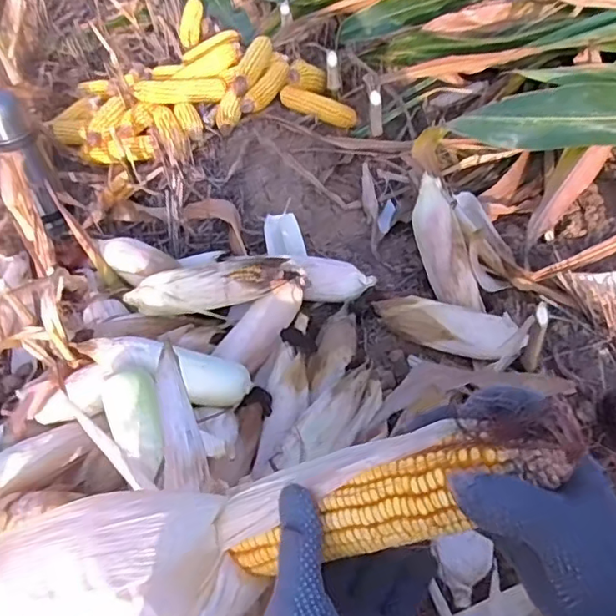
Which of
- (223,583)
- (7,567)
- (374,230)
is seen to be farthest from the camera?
(374,230)

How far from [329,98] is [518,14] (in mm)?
479

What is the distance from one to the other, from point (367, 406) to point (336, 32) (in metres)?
1.263

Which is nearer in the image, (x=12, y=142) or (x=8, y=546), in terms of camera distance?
(x=8, y=546)

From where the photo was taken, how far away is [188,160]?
1214mm

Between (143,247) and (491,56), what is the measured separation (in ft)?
2.748

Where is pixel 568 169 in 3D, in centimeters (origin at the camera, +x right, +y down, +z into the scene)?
(47.3, -25.1, 103.5)

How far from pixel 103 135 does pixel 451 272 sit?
0.878m

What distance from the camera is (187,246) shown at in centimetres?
106.7

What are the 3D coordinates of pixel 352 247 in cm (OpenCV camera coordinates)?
(8.5, -11.5, 107.8)

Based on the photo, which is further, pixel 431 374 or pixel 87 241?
pixel 87 241

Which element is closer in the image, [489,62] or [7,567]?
[7,567]

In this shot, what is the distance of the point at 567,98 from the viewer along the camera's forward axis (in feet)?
3.394

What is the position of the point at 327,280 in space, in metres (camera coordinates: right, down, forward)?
(0.031, -0.045, 0.910)

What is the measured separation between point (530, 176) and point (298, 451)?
772 mm

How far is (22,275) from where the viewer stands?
3.650 feet

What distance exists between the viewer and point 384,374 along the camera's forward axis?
0.828 m

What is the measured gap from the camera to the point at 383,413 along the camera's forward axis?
724 millimetres

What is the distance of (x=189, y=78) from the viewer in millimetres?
1439

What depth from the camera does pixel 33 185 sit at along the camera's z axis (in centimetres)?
115.1

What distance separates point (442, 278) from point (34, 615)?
0.750 m

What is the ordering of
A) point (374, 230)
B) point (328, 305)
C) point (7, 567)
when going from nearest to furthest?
point (7, 567), point (328, 305), point (374, 230)

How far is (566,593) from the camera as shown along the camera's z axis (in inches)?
10.16
